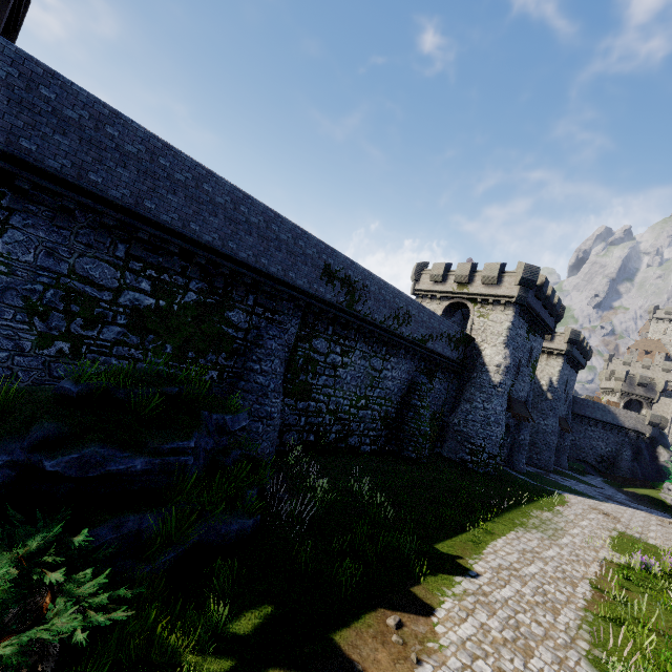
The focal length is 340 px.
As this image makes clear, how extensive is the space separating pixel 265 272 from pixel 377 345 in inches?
368

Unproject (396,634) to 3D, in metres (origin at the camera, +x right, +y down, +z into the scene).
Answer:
(1.26, 6.21, 6.99)

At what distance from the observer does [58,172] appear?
30.4 ft

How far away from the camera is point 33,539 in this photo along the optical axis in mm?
4719

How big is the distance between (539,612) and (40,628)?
35.9 ft

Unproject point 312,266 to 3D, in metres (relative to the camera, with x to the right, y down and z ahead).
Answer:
(-1.11, -3.29, 15.83)

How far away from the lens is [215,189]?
1226cm

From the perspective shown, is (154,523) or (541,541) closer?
(154,523)

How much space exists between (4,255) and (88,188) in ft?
9.41

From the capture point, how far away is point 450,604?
326 inches

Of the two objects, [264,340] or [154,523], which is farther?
[264,340]

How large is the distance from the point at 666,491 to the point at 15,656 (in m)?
57.9

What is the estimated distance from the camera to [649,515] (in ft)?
90.9

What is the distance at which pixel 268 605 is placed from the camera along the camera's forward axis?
6.59 metres

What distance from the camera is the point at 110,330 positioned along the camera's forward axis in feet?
36.6

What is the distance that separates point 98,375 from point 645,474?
219 ft

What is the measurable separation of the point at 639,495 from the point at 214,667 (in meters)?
51.5

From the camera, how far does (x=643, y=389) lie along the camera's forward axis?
2127 inches

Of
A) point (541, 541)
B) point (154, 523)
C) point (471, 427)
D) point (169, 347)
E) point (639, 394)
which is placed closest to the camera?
point (154, 523)

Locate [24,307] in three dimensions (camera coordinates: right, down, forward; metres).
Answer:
(-8.93, -0.83, 9.63)

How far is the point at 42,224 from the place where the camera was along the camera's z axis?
9609 millimetres

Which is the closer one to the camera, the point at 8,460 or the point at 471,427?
the point at 8,460

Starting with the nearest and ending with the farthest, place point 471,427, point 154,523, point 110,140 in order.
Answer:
point 154,523 < point 110,140 < point 471,427
